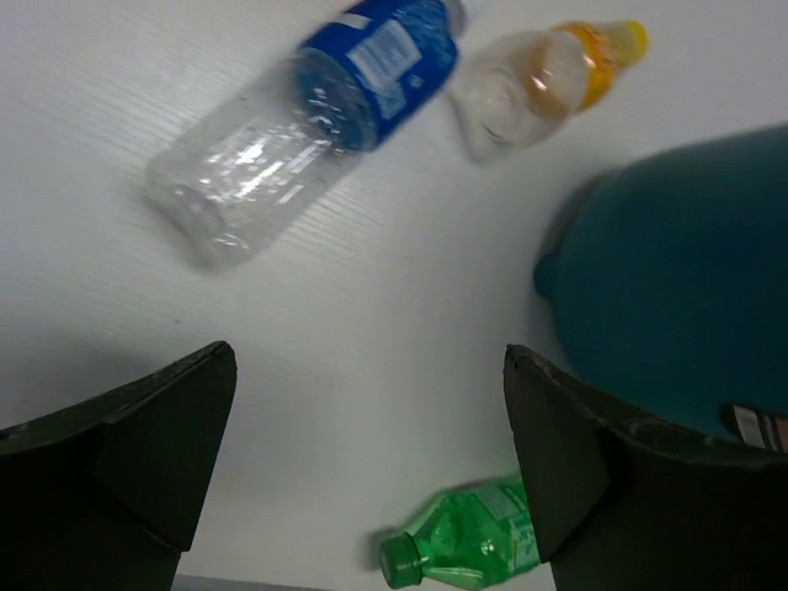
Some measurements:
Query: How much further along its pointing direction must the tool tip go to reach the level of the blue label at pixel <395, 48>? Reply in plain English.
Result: Ignoring sideways offset, the blue label at pixel <395, 48> is ahead of the fingertips along the gripper's pointing direction by 6.1 inches.
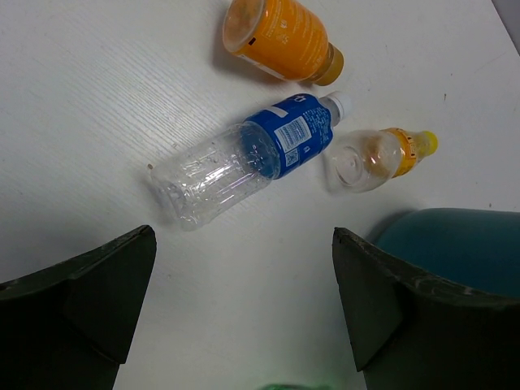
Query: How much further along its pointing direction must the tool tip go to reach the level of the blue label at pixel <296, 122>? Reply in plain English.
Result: Ignoring sideways offset, the blue label at pixel <296, 122> is ahead of the fingertips along the gripper's pointing direction by 5.7 inches.
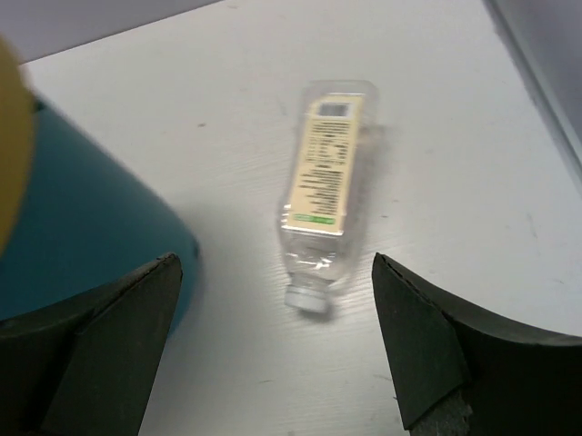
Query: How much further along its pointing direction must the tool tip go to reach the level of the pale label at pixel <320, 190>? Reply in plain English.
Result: Ignoring sideways offset, the pale label at pixel <320, 190> is ahead of the fingertips along the gripper's pointing direction by 5.7 inches.
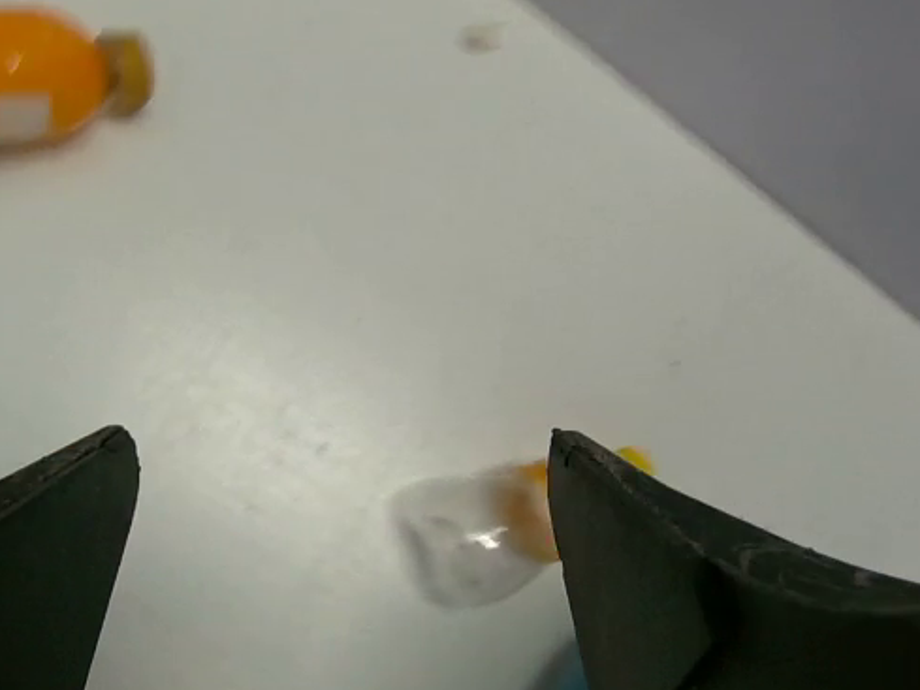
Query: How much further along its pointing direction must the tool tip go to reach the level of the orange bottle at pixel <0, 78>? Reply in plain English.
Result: Ignoring sideways offset, the orange bottle at pixel <0, 78> is ahead of the fingertips along the gripper's pointing direction by 10.0 inches.
